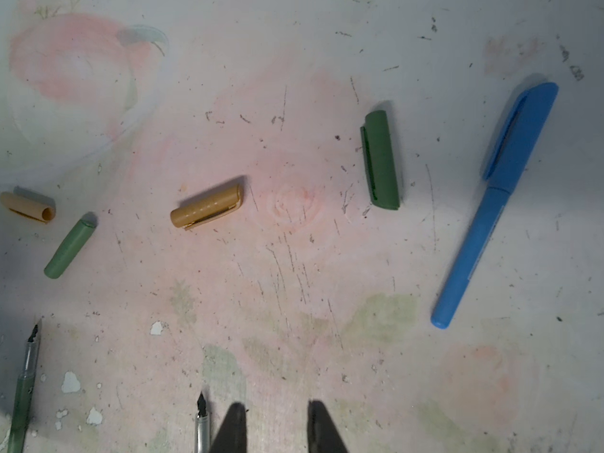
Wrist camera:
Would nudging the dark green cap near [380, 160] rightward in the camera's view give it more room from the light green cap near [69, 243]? yes
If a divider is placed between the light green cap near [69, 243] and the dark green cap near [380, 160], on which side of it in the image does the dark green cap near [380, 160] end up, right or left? right
